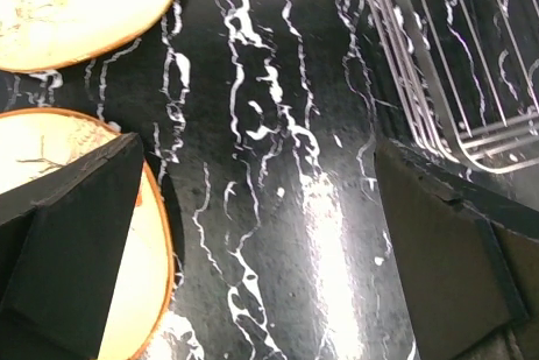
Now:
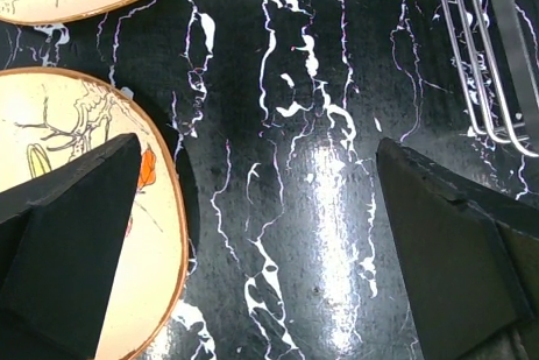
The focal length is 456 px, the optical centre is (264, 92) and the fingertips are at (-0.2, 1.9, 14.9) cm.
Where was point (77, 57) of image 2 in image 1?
[69, 98]
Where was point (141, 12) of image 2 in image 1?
[124, 55]
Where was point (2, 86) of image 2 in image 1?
[4, 127]
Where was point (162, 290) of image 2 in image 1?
[152, 303]
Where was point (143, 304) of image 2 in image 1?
[135, 318]
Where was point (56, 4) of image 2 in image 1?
[49, 52]
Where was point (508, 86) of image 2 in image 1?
[450, 100]
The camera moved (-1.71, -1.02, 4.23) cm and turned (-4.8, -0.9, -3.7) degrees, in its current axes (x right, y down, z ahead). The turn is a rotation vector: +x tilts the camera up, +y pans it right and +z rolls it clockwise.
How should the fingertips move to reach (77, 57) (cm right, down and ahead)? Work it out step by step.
Same point in image 1: (69, 98)
Lens distortion: small
Corrected for the turn = (69, 98) rotated by (4.8, 0.9, 3.7) degrees = (78, 48)
Parallax in y = 48 - 57 = -9 px, too small to triangulate
Estimated depth ~ 30.5 cm
Right of the camera = (x - centre x) * depth / focal length = (77 - 264) * 30.5 / 456 = -12.5 cm
Down from the camera = (y - centre y) * depth / focal length = (57 - 92) * 30.5 / 456 = -2.3 cm
Offset = (right, down, depth) - fingertips = (-12.5, -2.3, 30.5) - (-0.2, 1.9, 14.9) = (-12.3, -4.2, 15.6) cm
Between the fingers? no
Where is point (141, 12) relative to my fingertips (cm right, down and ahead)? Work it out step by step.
Same point in image 1: (124, 55)
Lens distortion: small
Corrected for the turn = (124, 55) rotated by (4.8, 0.9, 3.7) degrees = (134, 8)
Parallax in x = 134 - 141 = -7 px, too small to triangulate
Estimated depth ~ 30.9 cm
Right of the camera = (x - centre x) * depth / focal length = (141 - 264) * 30.9 / 456 = -8.3 cm
Down from the camera = (y - centre y) * depth / focal length = (12 - 92) * 30.9 / 456 = -5.4 cm
Offset = (right, down, depth) - fingertips = (-8.3, -5.4, 30.9) - (-0.2, 1.9, 14.9) = (-8.1, -7.3, 16.0) cm
Between the fingers? no
